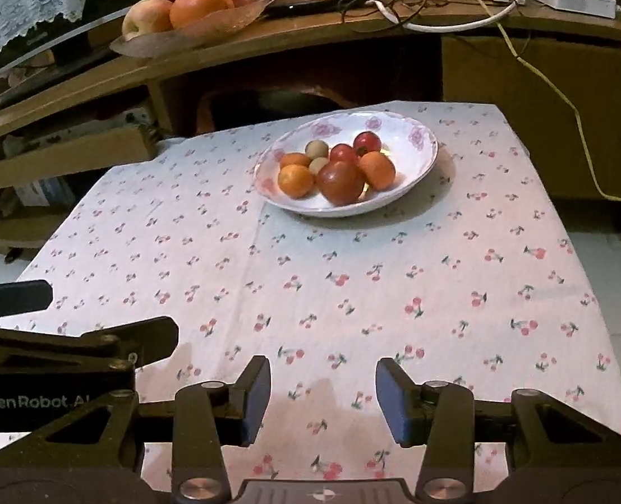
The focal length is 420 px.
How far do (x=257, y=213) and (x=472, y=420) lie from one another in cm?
35.5

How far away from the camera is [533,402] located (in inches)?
3.01

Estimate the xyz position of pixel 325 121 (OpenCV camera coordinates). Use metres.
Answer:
(0.017, -0.150, 0.463)

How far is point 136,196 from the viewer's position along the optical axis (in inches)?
19.63

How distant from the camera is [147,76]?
0.51m

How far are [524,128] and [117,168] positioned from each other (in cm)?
59.6

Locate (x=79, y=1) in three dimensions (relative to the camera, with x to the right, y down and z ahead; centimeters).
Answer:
(-45.6, -49.4, 61.6)

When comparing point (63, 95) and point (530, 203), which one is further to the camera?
point (63, 95)

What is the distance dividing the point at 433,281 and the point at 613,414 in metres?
0.16

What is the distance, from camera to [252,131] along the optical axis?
56.1 centimetres

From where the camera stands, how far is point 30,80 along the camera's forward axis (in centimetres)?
85.8

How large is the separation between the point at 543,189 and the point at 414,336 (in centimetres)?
20.9

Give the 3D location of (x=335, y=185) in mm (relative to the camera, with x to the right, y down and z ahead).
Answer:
(22, -58, 359)

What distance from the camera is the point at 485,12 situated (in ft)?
1.44

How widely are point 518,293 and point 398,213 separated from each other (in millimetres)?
135

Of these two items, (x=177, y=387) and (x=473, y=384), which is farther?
(x=177, y=387)

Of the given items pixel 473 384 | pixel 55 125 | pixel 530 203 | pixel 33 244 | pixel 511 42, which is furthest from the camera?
pixel 33 244

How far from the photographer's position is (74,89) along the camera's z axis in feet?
1.79

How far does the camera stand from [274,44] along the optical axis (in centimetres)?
47.9

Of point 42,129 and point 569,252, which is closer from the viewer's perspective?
point 569,252

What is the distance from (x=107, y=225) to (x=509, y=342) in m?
0.45

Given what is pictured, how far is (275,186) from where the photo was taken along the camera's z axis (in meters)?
0.41

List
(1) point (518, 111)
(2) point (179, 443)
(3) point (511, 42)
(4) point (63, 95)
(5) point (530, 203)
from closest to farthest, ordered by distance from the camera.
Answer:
1. (2) point (179, 443)
2. (5) point (530, 203)
3. (3) point (511, 42)
4. (1) point (518, 111)
5. (4) point (63, 95)
